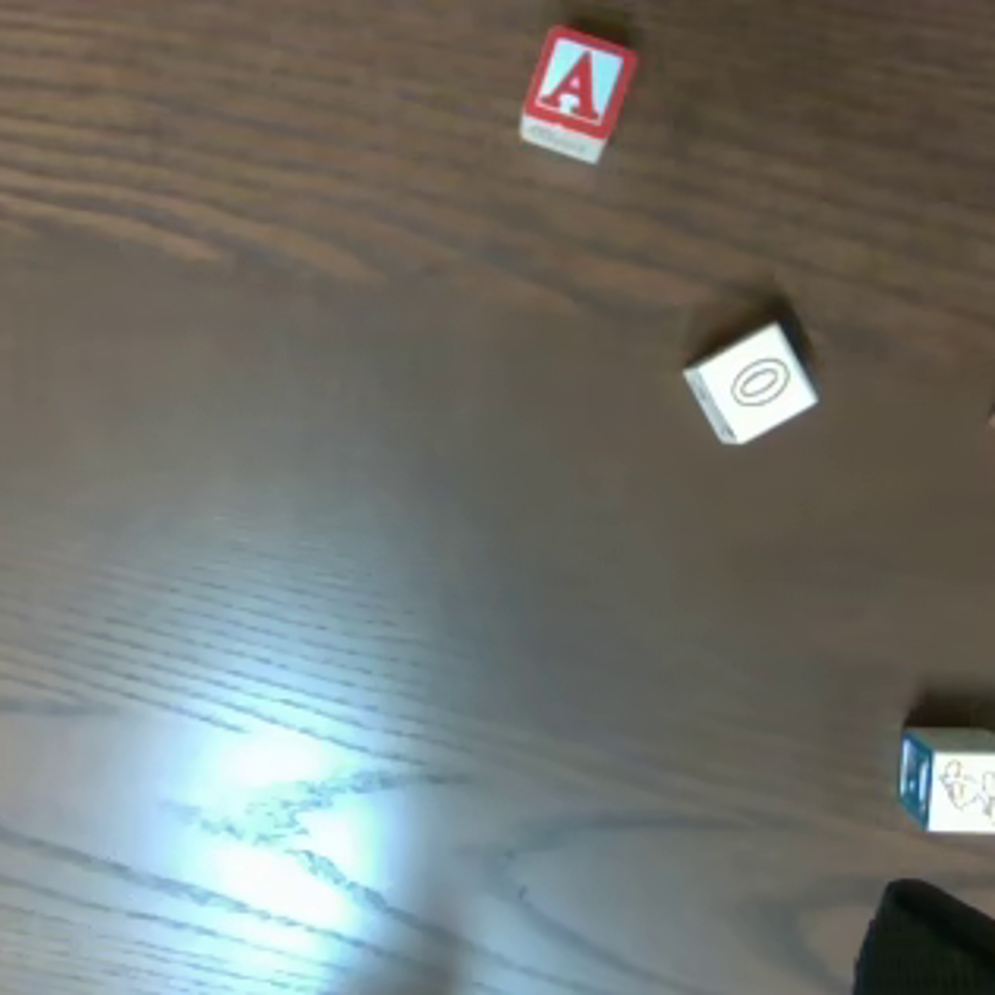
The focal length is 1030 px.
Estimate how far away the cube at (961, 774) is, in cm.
36.6
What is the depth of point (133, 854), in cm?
42.4
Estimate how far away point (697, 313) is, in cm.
37.0
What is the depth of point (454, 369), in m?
0.382
